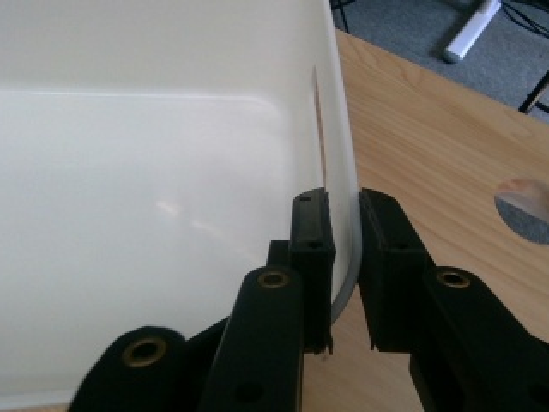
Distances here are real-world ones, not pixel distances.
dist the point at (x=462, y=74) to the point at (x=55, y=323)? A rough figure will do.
~55 in
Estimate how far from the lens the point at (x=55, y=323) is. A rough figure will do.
~7 in
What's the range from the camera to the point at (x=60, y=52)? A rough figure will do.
~9 in
